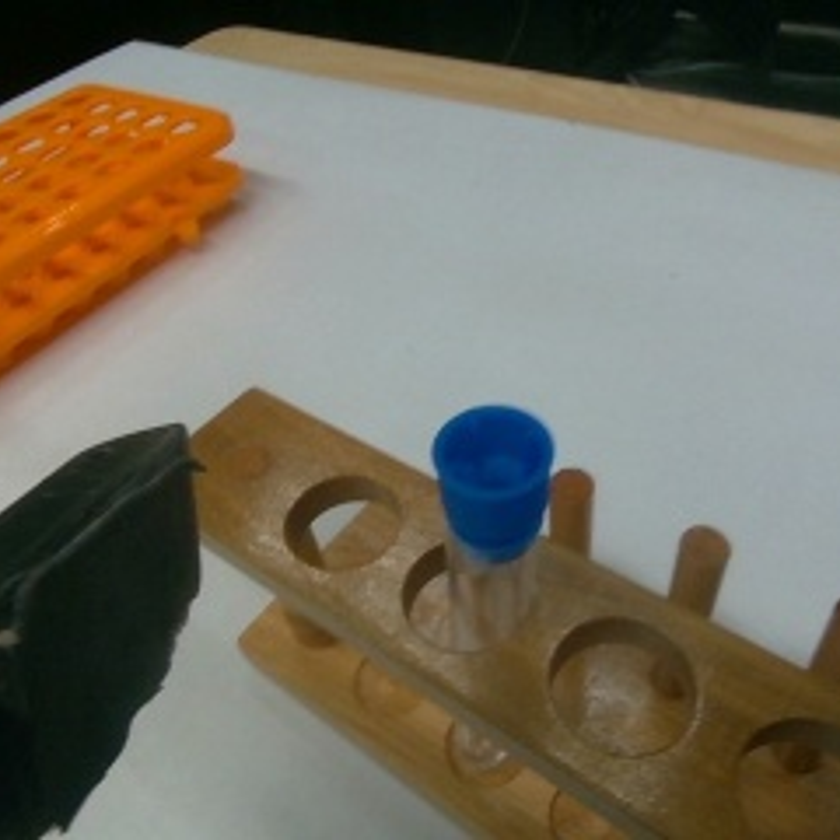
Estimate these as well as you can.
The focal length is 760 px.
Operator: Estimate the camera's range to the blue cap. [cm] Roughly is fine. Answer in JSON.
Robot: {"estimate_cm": 11}
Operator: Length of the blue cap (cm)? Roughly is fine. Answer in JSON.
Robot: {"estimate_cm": 2}
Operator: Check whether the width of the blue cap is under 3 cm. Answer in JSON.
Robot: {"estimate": true}
